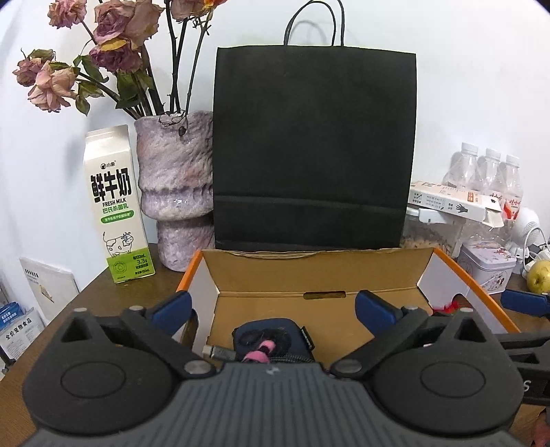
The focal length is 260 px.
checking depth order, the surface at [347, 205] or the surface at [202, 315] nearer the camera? The surface at [202, 315]
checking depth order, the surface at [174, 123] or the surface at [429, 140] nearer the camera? The surface at [174, 123]
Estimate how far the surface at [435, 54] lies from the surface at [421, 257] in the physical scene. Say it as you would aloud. Thirty-five centimetres
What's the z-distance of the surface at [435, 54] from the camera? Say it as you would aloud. Thirty centimetres
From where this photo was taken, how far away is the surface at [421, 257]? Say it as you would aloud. Thirty-two centimetres
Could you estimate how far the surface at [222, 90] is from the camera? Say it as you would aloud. Twenty-eight centimetres
